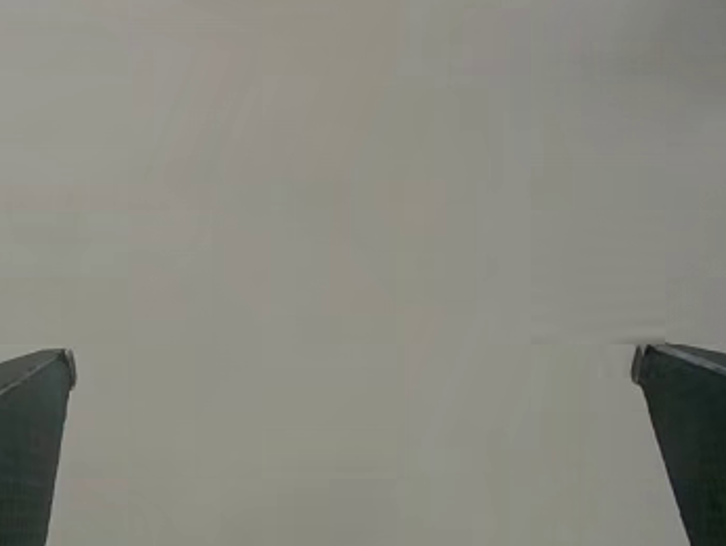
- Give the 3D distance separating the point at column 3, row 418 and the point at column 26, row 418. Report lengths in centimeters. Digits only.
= 0.6
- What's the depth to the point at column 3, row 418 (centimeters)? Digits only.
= 7.5
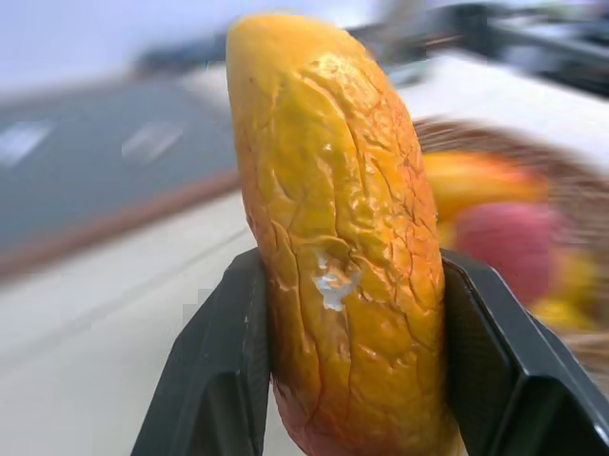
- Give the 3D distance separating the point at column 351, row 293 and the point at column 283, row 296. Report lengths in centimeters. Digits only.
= 1.3
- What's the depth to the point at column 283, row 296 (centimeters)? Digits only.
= 7.1
